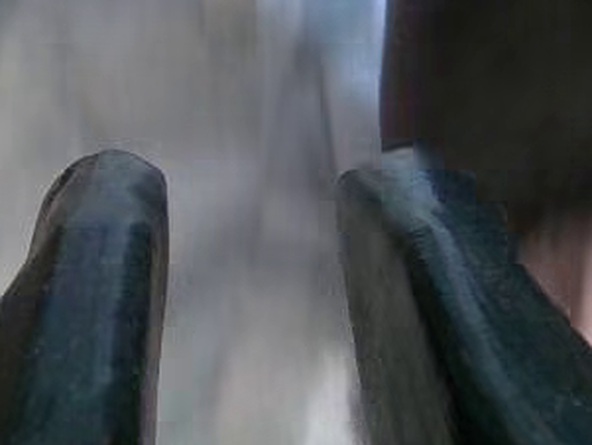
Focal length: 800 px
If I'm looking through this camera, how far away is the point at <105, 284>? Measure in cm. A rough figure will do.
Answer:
7 centimeters.
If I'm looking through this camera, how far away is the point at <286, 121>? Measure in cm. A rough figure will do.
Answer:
73 centimeters.
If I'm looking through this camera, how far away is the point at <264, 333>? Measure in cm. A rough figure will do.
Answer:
67 centimeters.
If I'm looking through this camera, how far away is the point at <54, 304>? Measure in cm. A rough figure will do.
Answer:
6 centimeters.
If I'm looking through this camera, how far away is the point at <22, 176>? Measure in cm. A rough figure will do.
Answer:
73 centimeters.
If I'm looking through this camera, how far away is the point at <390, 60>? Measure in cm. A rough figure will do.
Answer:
34 centimeters.
